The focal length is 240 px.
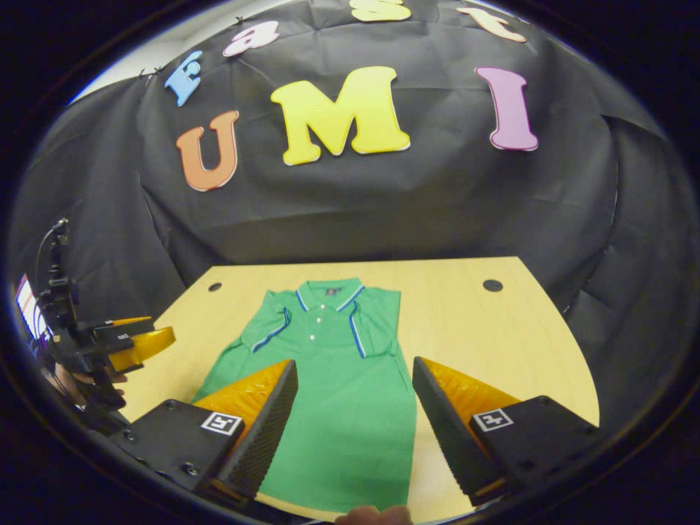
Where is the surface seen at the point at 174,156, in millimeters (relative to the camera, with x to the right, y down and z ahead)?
(-664, -462, 606)

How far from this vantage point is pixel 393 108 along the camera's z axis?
47.1 cm

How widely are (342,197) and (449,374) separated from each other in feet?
1.928

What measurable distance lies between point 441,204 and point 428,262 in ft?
0.632

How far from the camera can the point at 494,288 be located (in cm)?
49.0

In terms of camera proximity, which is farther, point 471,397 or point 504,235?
point 504,235

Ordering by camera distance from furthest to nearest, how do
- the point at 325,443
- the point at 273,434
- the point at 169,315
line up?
the point at 169,315 → the point at 325,443 → the point at 273,434

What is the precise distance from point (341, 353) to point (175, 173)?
905 millimetres

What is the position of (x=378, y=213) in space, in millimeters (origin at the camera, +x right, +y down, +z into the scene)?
(77, -155, 631)

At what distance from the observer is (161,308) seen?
0.776 m

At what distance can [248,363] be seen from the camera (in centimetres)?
38.8

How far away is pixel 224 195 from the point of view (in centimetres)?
67.9

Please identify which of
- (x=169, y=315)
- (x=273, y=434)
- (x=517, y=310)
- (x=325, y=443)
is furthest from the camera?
(x=169, y=315)

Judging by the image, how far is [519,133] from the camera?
403 millimetres

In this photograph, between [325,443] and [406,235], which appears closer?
[325,443]

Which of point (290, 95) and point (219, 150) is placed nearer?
point (290, 95)

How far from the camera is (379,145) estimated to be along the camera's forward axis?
1.752ft

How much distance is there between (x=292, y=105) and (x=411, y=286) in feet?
2.152

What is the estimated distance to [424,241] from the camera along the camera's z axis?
0.651 meters

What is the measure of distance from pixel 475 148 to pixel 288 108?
526 millimetres

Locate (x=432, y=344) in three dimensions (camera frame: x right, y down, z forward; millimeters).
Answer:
(150, 169, 385)

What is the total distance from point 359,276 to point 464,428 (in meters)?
0.578

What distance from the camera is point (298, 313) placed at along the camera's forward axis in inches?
20.42
